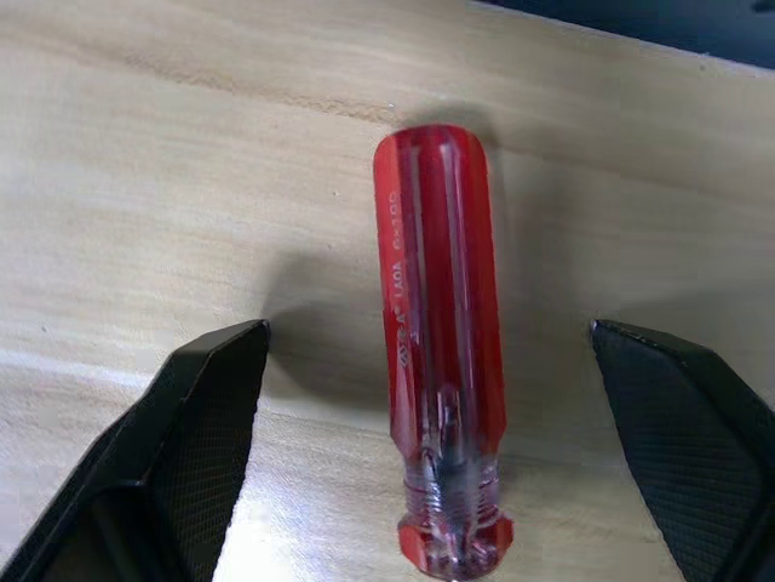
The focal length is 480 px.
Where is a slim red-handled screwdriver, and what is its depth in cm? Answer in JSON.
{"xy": [437, 257], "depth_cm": 8.6}
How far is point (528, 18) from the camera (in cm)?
10.8
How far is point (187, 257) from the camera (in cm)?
10.3
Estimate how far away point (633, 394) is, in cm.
8.5
